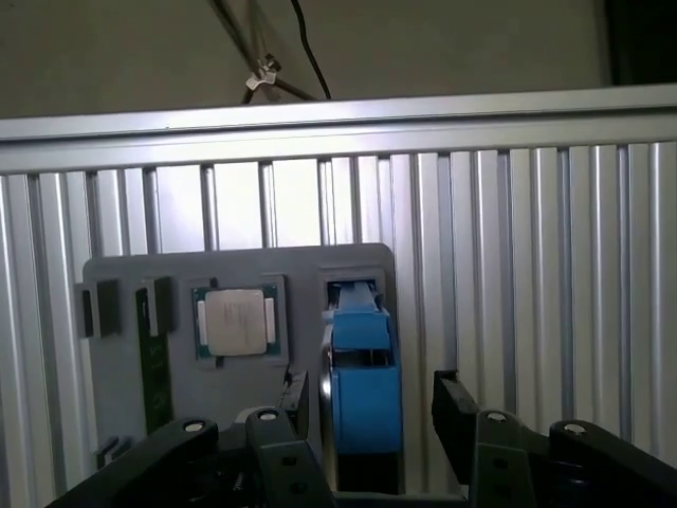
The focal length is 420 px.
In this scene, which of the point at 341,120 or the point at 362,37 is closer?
the point at 341,120

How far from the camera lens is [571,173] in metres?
0.278

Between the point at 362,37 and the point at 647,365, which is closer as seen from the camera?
the point at 647,365

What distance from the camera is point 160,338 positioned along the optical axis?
10.41 inches

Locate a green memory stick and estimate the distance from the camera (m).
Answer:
(154, 370), 0.260 m

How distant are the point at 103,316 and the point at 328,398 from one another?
0.191 m

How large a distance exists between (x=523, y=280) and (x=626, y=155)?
0.111 metres

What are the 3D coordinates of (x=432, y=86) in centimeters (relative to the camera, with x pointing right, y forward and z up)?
(23.4, 103.6, 43.1)

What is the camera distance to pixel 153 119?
276 mm

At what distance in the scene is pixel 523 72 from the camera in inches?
40.78

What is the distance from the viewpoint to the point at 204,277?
268 mm

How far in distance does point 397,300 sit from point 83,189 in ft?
0.735

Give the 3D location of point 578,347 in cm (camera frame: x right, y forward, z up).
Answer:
(16.3, 28.1, -5.9)

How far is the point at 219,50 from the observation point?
41.87 inches

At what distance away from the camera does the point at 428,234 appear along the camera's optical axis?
279mm

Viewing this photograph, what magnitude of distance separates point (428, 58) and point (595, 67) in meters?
0.417

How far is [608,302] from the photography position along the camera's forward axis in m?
0.280

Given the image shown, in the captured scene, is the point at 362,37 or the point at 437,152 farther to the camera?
the point at 362,37
